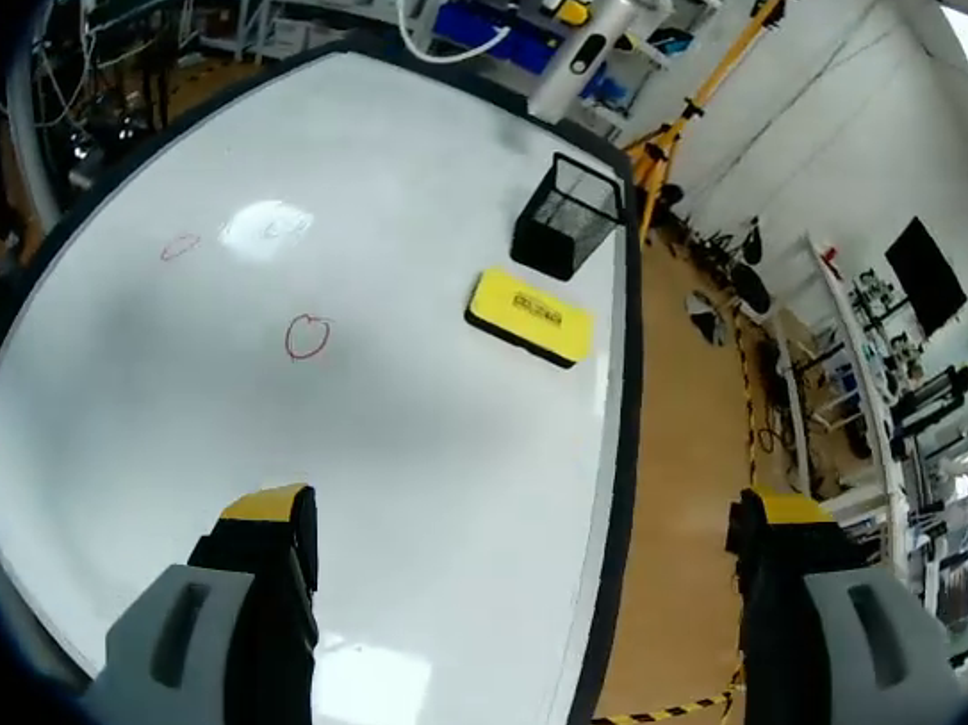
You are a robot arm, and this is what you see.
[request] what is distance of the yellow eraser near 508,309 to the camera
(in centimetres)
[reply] 31.0
